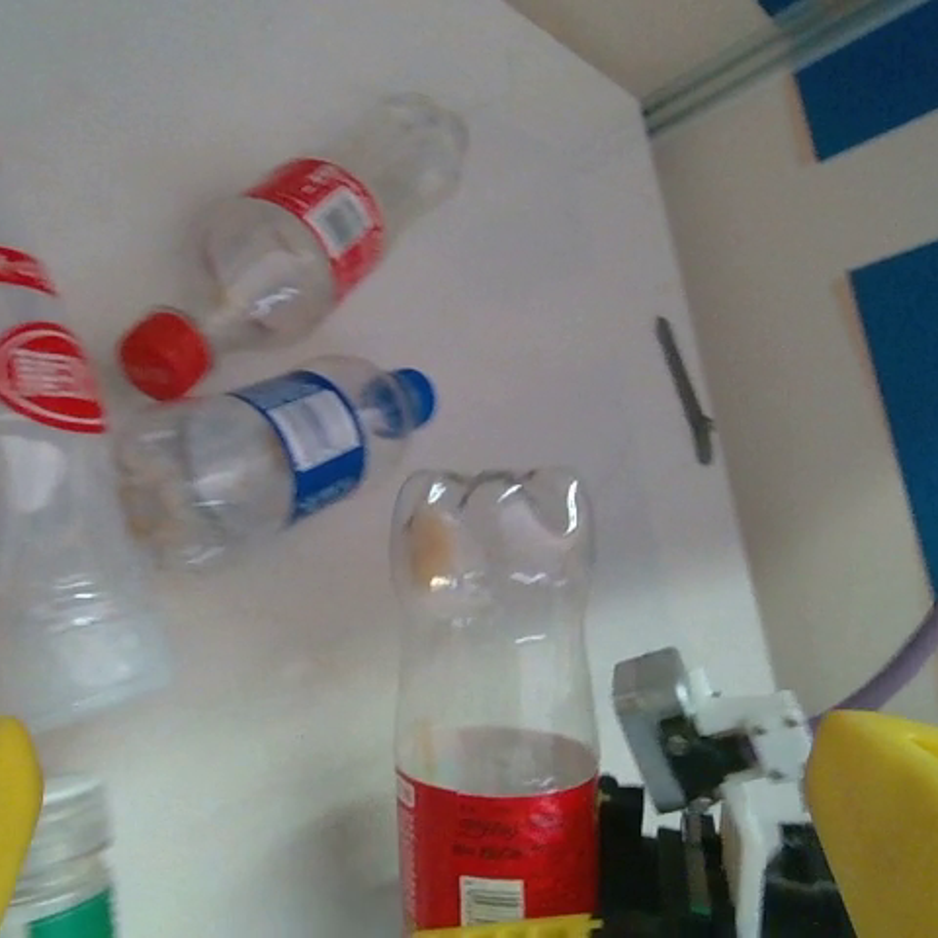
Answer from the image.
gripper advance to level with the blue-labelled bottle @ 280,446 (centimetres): 18
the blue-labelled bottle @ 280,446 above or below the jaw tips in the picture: above
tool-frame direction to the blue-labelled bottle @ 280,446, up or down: down
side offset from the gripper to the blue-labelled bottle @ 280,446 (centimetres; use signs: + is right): -5
